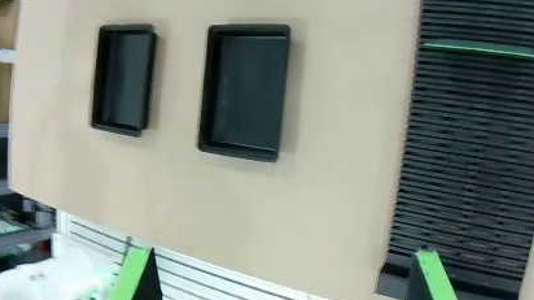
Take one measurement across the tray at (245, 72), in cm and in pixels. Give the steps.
True size ≈ 18.7 cm
Opposite edges: (238, 156), (250, 25)
Size in pixels = √((250 - 238)² + (156 - 25)²) = 132 px
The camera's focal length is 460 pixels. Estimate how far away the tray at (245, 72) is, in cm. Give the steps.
Depth = focal length × true size / size in pixels = 460 × 18.7 / 132 = 65.2 cm
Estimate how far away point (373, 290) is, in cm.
59.6
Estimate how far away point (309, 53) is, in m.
0.63
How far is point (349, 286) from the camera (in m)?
0.61
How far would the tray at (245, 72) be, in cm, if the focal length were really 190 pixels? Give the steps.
Depth = focal length × true size / size in pixels = 190 × 18.7 / 132 = 26.9 cm
